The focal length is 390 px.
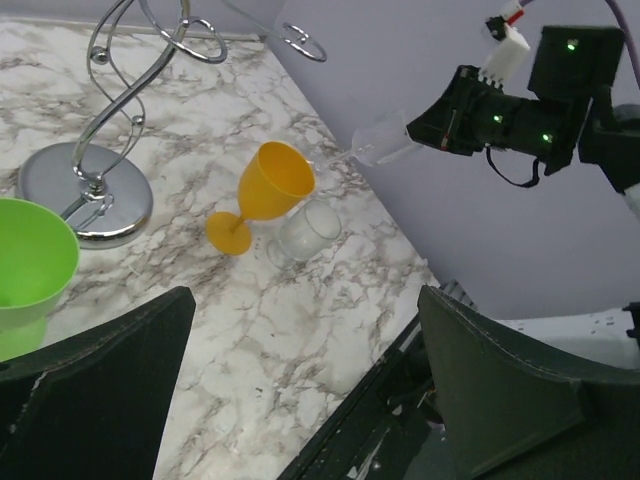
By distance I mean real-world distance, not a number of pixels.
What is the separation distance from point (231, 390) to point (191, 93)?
0.511 meters

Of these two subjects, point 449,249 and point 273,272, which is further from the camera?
point 449,249

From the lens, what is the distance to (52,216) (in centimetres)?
29.0

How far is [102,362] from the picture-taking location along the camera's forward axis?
0.088 meters

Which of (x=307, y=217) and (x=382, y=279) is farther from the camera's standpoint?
(x=382, y=279)

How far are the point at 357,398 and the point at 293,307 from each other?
167 mm

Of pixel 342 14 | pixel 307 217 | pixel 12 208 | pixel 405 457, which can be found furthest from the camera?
pixel 342 14

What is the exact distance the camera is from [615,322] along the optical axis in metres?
0.480

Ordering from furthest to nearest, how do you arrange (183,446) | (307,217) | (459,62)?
(459,62) → (307,217) → (183,446)

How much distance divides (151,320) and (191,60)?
29.68 inches

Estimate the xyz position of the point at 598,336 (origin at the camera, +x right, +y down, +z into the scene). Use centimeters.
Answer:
(34.0, 11.3, 47.9)

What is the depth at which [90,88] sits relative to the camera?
0.567 m

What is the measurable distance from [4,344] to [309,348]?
14.14 inches

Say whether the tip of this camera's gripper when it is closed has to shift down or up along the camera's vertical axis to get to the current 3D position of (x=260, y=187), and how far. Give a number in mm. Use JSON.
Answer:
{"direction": "up", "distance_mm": 87}

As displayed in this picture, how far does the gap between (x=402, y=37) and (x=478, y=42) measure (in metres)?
0.153

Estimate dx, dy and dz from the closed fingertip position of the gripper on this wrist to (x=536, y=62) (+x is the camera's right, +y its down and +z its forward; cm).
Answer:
(21.3, -19.5, 22.6)

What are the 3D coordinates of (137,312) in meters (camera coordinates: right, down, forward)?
(-0.055, 0.020, 0.115)

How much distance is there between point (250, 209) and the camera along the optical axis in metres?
0.501

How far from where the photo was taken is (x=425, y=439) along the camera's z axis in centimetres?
62.9

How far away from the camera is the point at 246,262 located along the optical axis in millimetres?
587

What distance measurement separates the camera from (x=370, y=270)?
0.759 meters

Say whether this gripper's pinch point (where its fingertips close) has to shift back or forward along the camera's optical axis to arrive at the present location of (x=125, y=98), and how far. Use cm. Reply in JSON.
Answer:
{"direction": "forward", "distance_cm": 22.4}

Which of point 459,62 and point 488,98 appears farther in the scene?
point 459,62

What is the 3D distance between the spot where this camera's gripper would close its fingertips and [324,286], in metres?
0.515

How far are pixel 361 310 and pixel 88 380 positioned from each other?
622mm

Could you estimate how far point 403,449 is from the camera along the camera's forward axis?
59.2 cm

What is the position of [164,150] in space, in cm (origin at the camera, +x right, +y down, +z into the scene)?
(-24.2, -14.4, 59.5)
